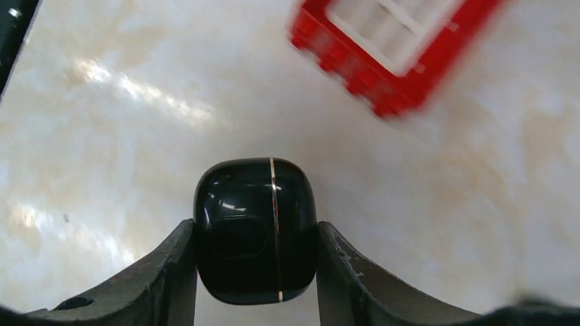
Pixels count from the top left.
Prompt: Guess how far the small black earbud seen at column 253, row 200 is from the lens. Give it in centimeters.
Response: 12.8 cm

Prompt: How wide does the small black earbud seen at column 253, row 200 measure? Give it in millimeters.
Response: 42 mm

